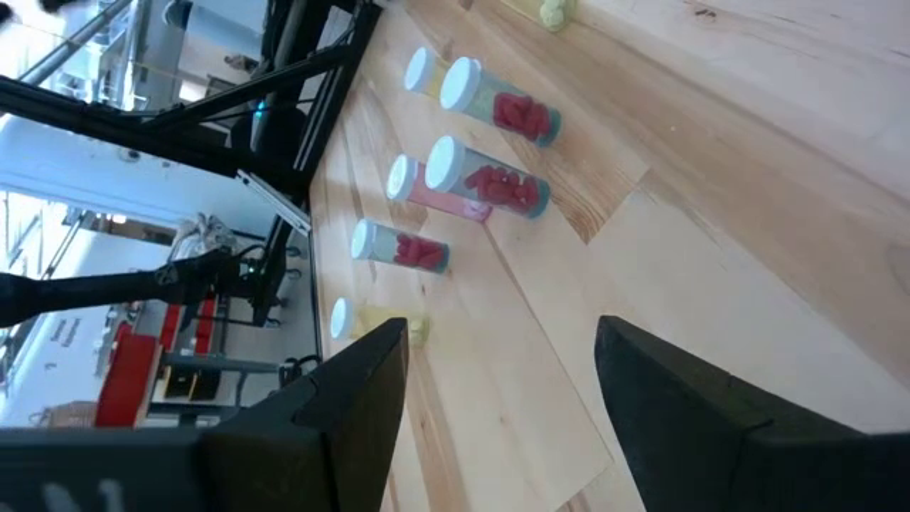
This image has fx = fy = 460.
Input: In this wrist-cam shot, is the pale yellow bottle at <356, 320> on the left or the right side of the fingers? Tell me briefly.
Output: Should be left.
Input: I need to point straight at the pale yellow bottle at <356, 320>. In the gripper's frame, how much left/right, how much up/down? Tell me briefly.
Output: The gripper should go 7.5 centimetres left and 8.3 centimetres down.
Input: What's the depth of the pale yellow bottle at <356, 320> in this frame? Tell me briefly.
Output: Estimated at 29.1 centimetres.
